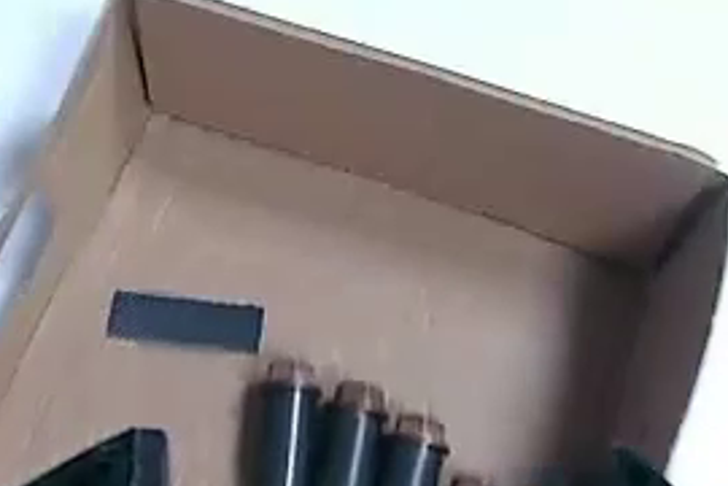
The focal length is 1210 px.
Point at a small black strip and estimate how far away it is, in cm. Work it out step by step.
Location: (187, 322)
Endpoints: (110, 314), (262, 329)
Span in the image = √((262 − 110)² + (329 − 314)²) = 153 px
Physical span ≈ 5.0 cm
Distance = focal length × physical span / span in the image = 1210 × 5.0 / 153 = 39.5 cm
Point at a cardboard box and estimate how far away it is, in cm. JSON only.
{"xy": [413, 95], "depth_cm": 36.2}
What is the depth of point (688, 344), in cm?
32.3
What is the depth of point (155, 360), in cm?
38.6
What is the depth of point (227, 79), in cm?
39.1
